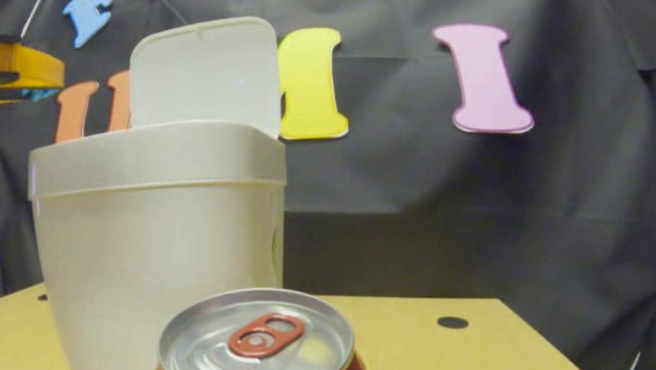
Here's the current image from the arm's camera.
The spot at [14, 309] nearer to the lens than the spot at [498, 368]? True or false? False
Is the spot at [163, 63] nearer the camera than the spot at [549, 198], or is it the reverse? The spot at [163, 63]
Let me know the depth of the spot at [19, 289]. Roughly 81.0 centimetres
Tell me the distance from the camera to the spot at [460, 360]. Roughly 41.3 centimetres
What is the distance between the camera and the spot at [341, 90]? Roughly 76.0 centimetres
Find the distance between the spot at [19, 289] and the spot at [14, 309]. Roughly 41.9 centimetres
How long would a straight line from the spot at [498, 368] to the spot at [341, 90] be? Roughly 64.0 centimetres
